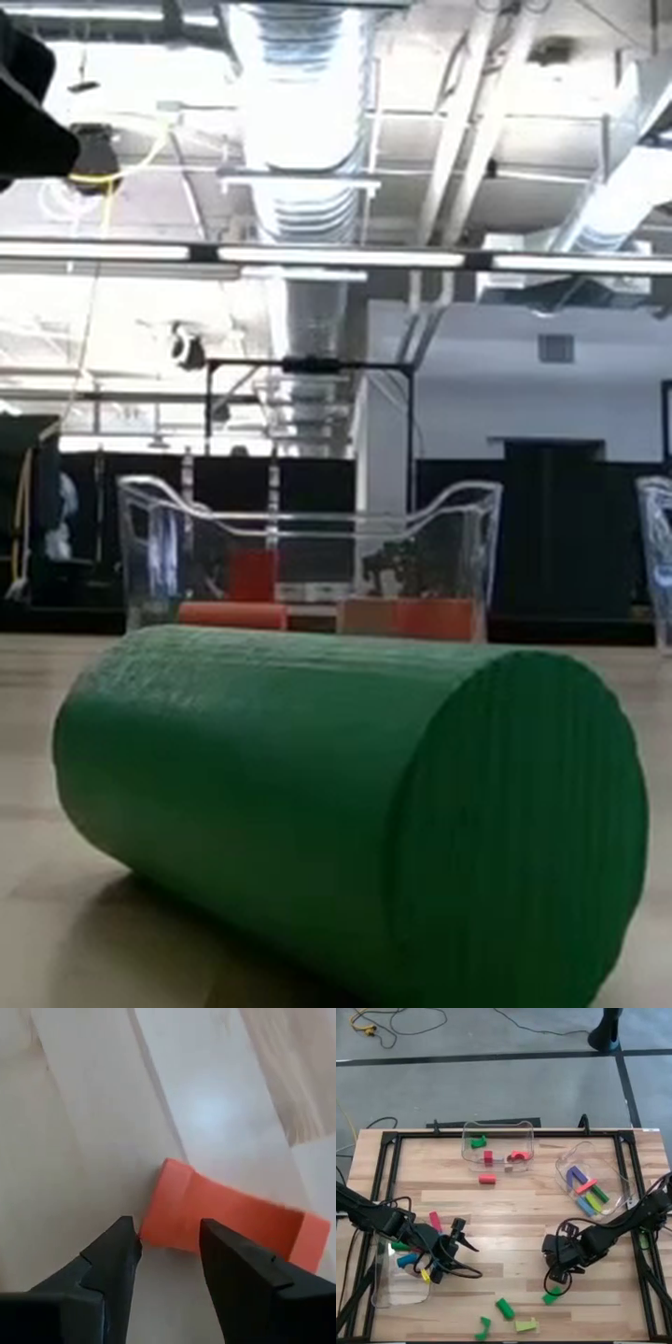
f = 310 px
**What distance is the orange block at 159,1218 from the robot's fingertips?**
0.6 cm.

